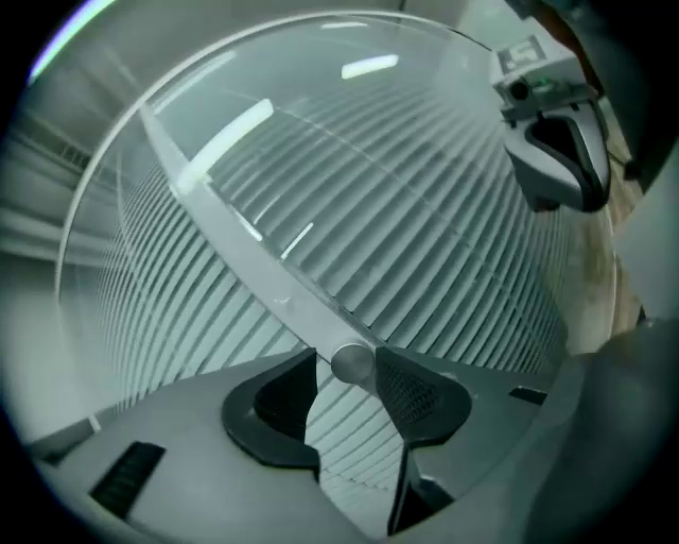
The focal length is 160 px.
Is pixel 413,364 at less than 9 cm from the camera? yes
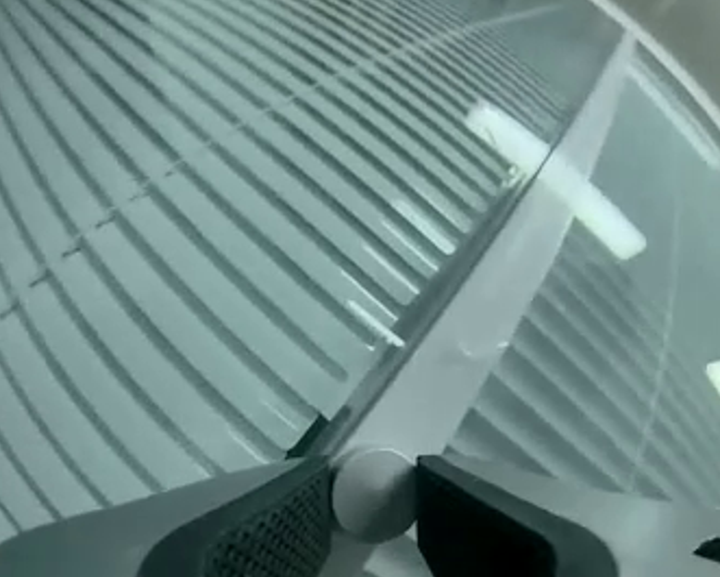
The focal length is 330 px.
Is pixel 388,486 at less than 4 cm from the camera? no
